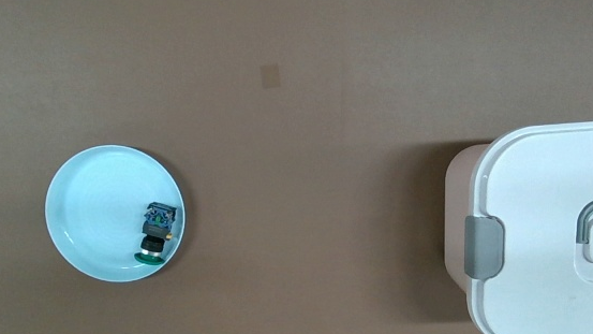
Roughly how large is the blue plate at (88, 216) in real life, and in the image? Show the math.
Actual span: about 18.5 cm
Edges: (45, 213), (184, 213)
Span in pixels = 184 - 45 = 139 px
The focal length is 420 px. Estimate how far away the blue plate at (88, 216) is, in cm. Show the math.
Depth = focal length * actual span / span in pixels = 420 * 18.5 / 139 = 55.9 cm
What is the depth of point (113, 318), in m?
0.593
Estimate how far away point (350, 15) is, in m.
0.528
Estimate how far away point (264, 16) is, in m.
0.528
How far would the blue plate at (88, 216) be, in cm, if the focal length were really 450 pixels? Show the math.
Depth = focal length * actual span / span in pixels = 450 * 18.5 / 139 = 59.9 cm
